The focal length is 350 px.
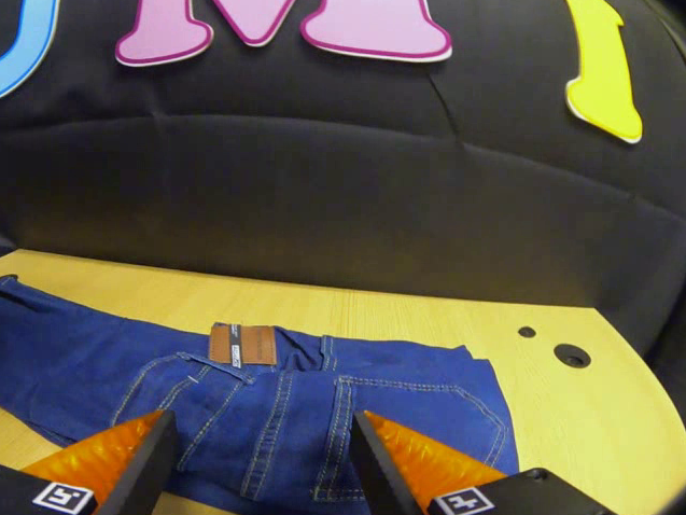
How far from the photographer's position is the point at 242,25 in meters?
0.26

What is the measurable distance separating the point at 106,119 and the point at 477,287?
541 millimetres

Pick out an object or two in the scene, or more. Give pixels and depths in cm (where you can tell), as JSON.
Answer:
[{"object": "black cloth wall", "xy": [322, 189], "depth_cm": 38.0}, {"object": "blue jeans", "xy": [257, 404], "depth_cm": 21.4}, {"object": "wooden table", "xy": [602, 426]}]

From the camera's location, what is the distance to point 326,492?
0.16 meters

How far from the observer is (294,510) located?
0.15 meters

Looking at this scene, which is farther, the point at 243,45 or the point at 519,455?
the point at 243,45

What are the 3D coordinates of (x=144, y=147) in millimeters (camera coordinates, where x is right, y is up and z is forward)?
(-224, 153, 337)

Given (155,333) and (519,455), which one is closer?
(519,455)

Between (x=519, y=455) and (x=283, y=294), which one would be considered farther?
(x=283, y=294)

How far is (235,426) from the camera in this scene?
0.19 m

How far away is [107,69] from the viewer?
0.878 ft

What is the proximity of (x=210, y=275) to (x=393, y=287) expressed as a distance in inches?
10.43

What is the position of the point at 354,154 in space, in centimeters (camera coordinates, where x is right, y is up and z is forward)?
(1.7, 12.3, 35.4)

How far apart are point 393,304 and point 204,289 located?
25.9cm

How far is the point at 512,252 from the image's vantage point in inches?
16.56

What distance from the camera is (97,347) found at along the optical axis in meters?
0.27

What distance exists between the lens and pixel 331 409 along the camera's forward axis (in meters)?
0.22

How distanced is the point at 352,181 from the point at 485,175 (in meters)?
0.15
